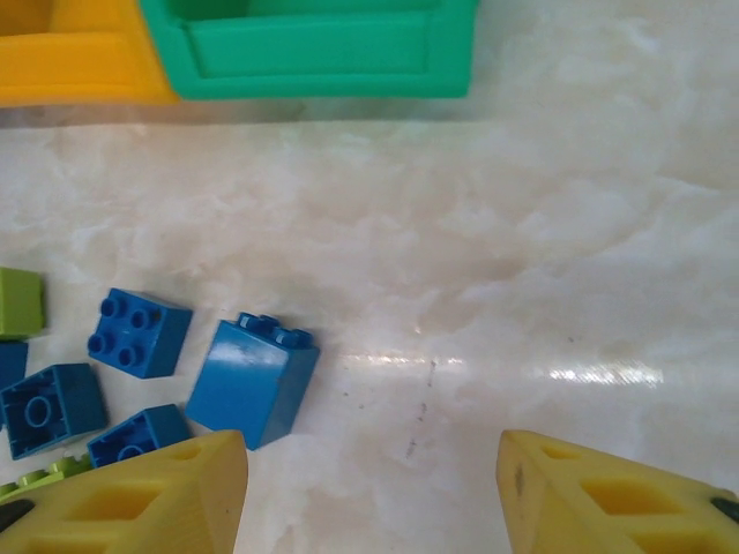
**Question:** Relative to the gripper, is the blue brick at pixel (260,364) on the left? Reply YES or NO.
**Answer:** YES

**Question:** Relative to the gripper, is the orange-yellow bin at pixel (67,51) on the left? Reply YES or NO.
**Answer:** YES

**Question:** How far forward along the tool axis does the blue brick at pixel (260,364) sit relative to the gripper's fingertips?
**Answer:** roughly 6.5 cm

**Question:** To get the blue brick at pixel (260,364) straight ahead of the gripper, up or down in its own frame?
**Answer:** down

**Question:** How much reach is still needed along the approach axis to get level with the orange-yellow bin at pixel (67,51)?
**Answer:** roughly 14.5 cm

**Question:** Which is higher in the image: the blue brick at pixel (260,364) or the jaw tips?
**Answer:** the blue brick at pixel (260,364)

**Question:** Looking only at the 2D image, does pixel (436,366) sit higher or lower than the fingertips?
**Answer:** higher

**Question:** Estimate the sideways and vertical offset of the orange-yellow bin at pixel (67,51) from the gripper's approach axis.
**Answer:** 12.7 cm to the left and 7.8 cm up

